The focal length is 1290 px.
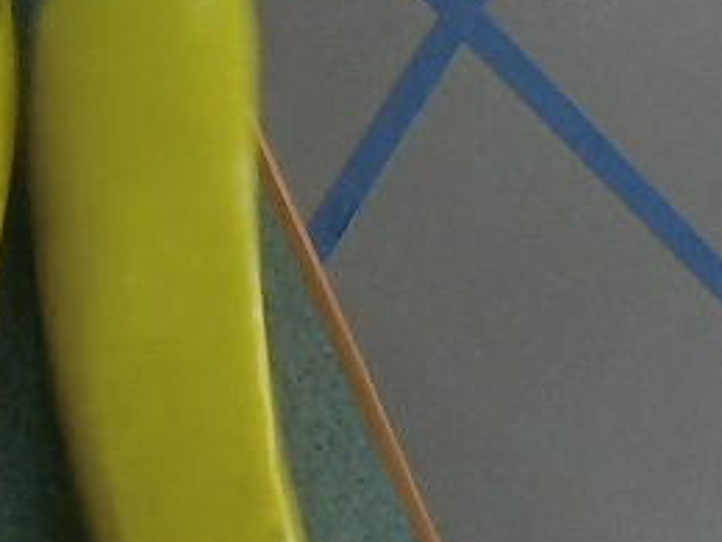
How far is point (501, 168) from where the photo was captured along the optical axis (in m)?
0.36

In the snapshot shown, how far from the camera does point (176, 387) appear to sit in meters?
0.21

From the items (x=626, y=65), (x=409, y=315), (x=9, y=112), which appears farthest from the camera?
(x=626, y=65)

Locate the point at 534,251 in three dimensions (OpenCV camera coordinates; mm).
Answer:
(48, -5, 369)

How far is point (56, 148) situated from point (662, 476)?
25.4cm

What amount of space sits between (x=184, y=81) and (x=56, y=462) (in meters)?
0.08

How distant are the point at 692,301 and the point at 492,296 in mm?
77

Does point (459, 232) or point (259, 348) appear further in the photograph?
point (459, 232)

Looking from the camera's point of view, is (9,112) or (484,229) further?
(484,229)

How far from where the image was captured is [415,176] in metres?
0.34

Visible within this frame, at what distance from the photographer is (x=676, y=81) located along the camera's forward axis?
0.39 meters

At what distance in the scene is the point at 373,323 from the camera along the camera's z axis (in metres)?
0.34

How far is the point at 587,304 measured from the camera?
0.38 metres

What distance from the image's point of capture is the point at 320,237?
329 mm

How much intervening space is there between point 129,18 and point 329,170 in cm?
12.8

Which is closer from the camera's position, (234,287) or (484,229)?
(234,287)

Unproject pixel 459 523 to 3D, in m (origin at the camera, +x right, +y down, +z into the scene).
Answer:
(0.027, 0.070, 0.361)

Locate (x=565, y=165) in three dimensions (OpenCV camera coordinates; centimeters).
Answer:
(5.7, -3.0, 37.2)

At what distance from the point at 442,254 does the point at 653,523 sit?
11.8 cm

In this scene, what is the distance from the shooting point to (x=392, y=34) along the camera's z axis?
33.6cm

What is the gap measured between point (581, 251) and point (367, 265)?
0.240ft

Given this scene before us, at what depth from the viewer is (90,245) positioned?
8.25 inches

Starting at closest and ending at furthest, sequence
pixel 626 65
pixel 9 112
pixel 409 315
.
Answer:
1. pixel 9 112
2. pixel 409 315
3. pixel 626 65
